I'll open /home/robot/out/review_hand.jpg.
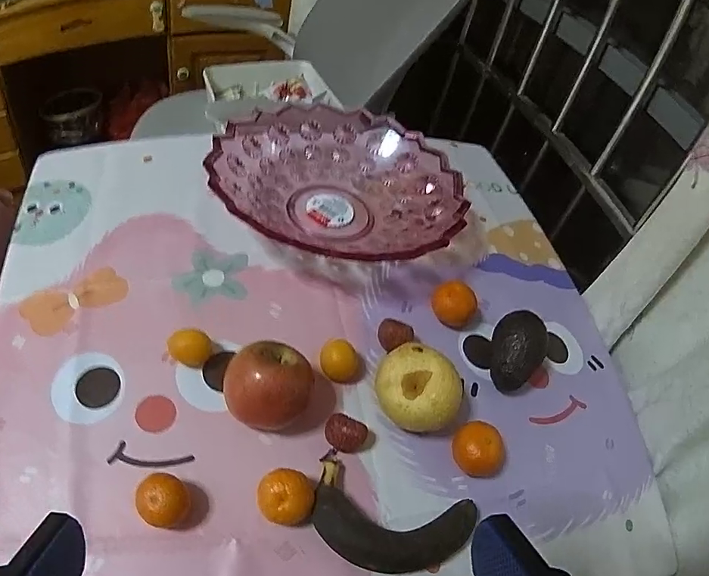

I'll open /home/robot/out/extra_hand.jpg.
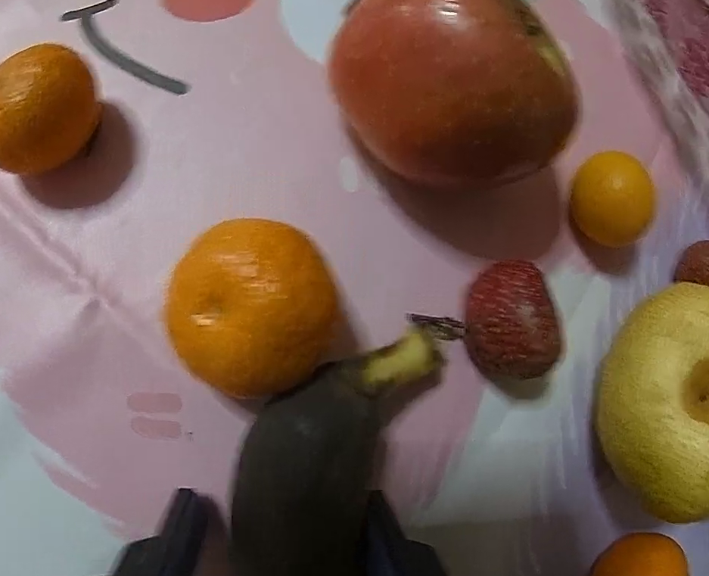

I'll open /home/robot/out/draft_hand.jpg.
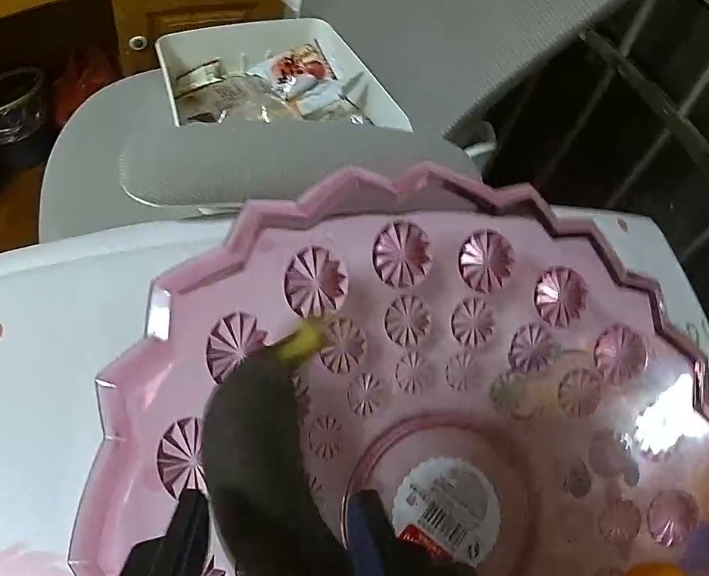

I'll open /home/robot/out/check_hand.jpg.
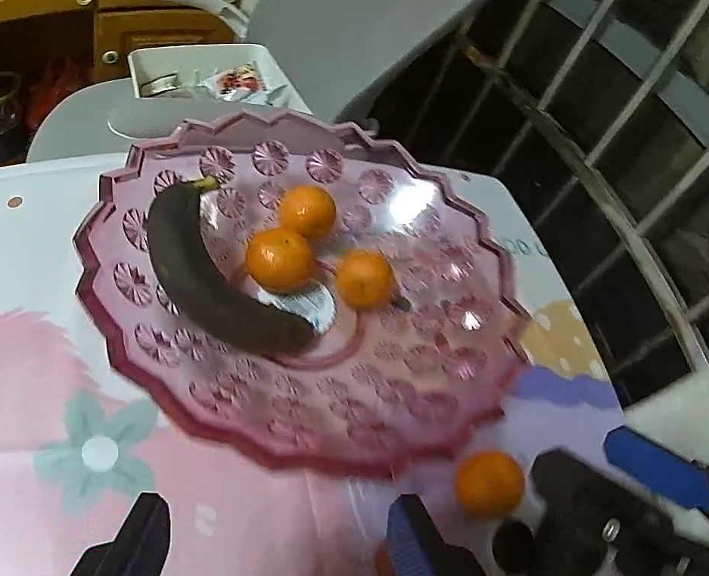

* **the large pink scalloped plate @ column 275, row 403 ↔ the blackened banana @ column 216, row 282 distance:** 7.6 centimetres
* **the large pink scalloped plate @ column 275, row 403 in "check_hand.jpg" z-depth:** 24.0 centimetres
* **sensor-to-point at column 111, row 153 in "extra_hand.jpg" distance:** 12.3 centimetres
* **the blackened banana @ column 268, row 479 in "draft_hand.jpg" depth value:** 12.9 centimetres
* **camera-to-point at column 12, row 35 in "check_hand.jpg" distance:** 96.1 centimetres
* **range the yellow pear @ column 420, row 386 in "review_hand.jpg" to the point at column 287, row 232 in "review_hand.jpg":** 20.9 centimetres
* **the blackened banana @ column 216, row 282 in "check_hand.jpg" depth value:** 25.4 centimetres
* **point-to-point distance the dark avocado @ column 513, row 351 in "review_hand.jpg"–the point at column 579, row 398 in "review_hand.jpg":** 11.5 centimetres
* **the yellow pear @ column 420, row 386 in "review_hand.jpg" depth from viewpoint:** 35.3 centimetres
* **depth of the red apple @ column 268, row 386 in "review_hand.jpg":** 31.4 centimetres
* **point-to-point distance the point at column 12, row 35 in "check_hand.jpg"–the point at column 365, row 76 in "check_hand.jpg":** 119.8 centimetres
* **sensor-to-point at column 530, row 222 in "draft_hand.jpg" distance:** 20.8 centimetres
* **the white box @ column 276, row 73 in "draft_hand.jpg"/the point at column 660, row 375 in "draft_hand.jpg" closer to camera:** the point at column 660, row 375 in "draft_hand.jpg"
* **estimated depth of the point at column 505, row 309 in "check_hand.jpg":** 29.5 centimetres
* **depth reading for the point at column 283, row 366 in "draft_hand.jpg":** 15.1 centimetres
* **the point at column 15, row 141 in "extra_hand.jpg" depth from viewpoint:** 9.4 centimetres
